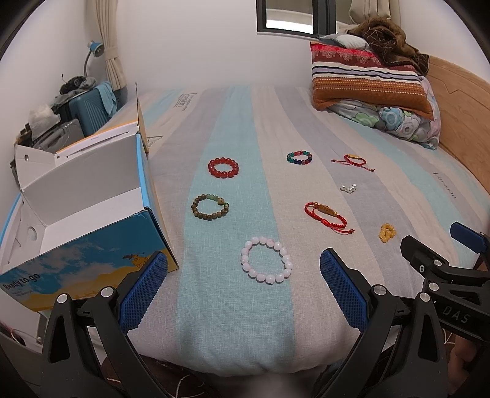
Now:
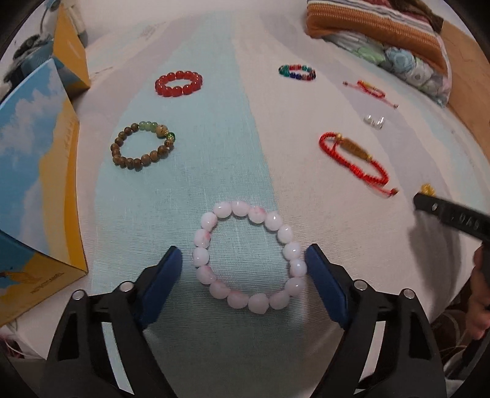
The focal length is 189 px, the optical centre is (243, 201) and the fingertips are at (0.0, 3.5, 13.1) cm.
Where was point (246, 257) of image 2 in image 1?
[265, 261]
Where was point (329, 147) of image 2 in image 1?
[310, 210]
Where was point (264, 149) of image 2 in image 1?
[274, 213]
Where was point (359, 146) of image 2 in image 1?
[329, 208]
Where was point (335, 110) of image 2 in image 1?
[319, 186]
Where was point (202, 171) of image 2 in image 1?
[244, 223]
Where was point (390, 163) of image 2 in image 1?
[353, 214]
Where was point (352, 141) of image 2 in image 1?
[324, 206]
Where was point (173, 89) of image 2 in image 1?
[221, 173]
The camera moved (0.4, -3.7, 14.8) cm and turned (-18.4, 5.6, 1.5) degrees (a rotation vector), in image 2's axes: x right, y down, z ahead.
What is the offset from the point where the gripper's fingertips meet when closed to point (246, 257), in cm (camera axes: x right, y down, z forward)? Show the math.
Match in image 1: (265, 261)
Lens distortion: small
With the camera's turn undone = (265, 261) rotated by (18.4, -5.6, -1.5) degrees = (246, 198)
Shift in y = 198 - 257 = -59 px
Pixels from centre = 198 - 201 = -3 px
Depth = (focal length * move down - pixels from centre * move ahead) / shift = (189 * (-3.7) - (-3) * 14.8) / (-59) = (-699.3 - (-44.4)) / (-59) = -654.9 / (-59) = 11.1 cm
Right of the camera = (x - centre x) * depth / focal length = (246 - 243) * 11.1 / 189 = 0.2 cm
Down from the camera = (y - centre y) * depth / focal length = (257 - 201) * 11.1 / 189 = 3.3 cm
Offset = (right, down, depth) - fingertips = (0.2, 3.3, 11.1) - (0.0, 3.5, 13.1) = (0.2, -0.2, -2.0) cm
Between the fingers? yes
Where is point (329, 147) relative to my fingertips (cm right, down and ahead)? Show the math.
Match in image 1: (310, 210)
Lens distortion: large, but it mostly cancels out here
With the camera's turn undone = (310, 210) rotated by (18.4, -5.6, -1.5) degrees = (291, 147)
Shift in x = 291 - 329 = -38 px
Pixels from centre = 291 - 243 = 48 px
Depth = (focal length * move right - pixels from centre * move ahead) / shift = (189 * 0.4 - 48 * 14.8) / (-38) = (75.6 - 710.4) / (-38) = -634.8 / (-38) = 16.7 cm
Right of the camera ≈ 8.5 cm
Down from the camera ≈ -5.3 cm
Offset = (right, down, depth) - fingertips = (8.5, -5.3, 16.7) - (0.0, 3.5, 13.1) = (8.5, -8.8, 3.6) cm
Between the fingers? no
